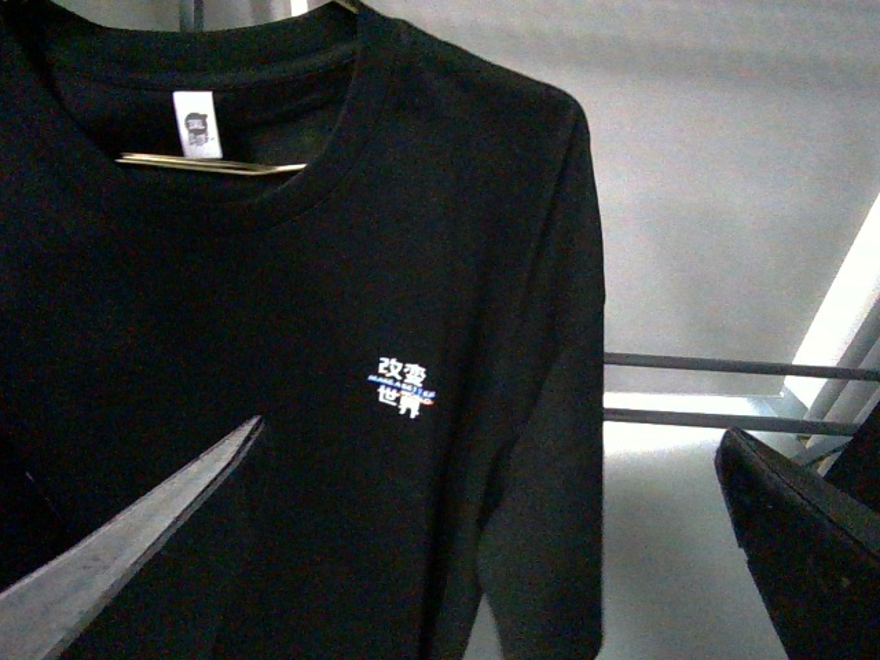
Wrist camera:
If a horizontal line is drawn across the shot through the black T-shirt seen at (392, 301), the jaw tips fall below it.
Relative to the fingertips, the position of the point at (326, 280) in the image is higher.
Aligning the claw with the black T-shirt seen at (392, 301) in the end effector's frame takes 3 cm left and 6 cm down.
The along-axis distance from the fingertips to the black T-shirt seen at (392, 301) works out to 18 cm.
